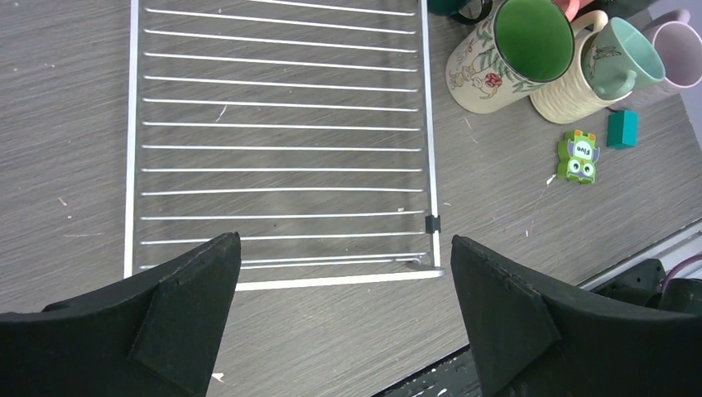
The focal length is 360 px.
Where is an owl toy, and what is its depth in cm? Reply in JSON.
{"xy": [579, 152], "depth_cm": 49.4}
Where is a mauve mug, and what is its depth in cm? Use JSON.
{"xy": [674, 37], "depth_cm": 47.2}
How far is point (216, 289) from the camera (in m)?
0.125
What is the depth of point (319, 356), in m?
0.414
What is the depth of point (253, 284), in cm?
36.9
